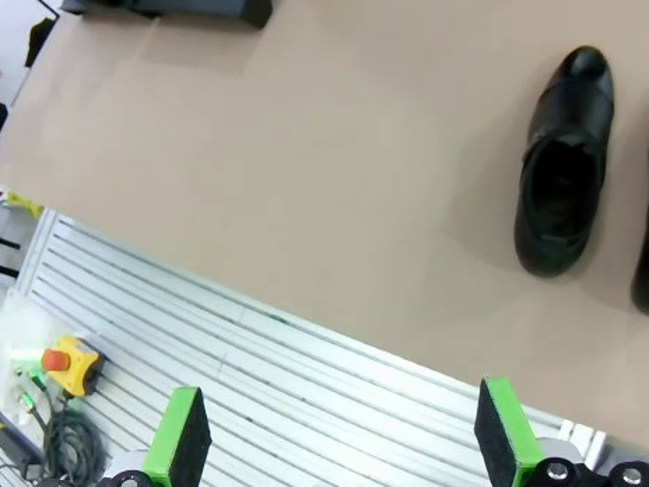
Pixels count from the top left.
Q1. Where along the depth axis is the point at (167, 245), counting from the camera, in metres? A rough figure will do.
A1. approx. 0.65 metres

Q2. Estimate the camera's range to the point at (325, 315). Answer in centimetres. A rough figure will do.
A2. approx. 56 centimetres

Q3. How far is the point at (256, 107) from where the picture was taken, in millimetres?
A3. approx. 655 millimetres

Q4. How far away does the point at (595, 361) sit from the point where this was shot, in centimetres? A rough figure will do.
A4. approx. 45 centimetres

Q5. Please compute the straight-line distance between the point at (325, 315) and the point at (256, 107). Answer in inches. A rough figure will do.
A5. approx. 11 inches

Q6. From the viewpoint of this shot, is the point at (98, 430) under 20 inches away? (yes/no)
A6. no

